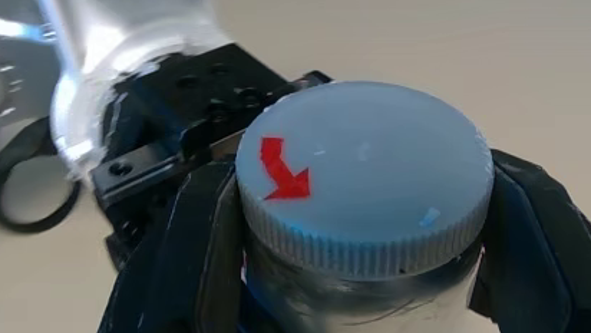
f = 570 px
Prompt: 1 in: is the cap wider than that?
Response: Yep

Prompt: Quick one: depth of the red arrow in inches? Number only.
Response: 4

